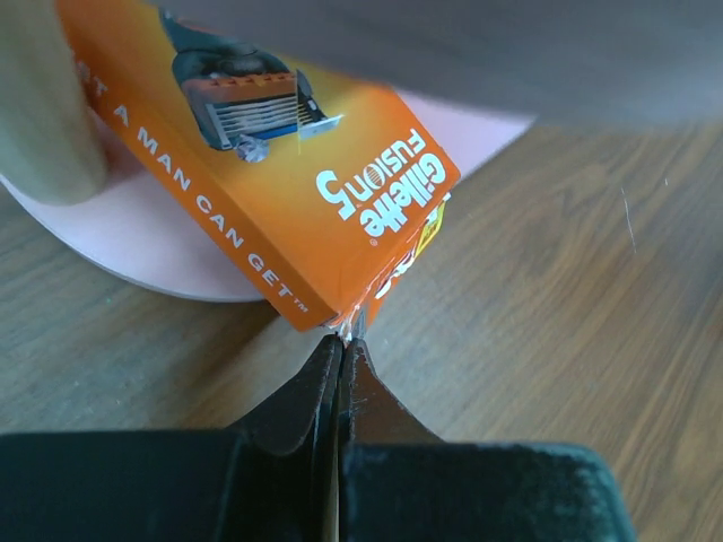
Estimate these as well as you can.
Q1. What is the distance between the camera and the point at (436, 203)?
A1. Close to 17 centimeters.

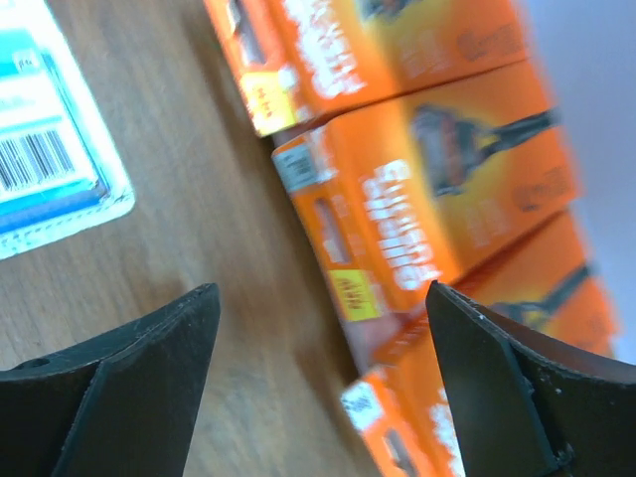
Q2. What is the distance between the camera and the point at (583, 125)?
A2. Close to 34 centimeters.

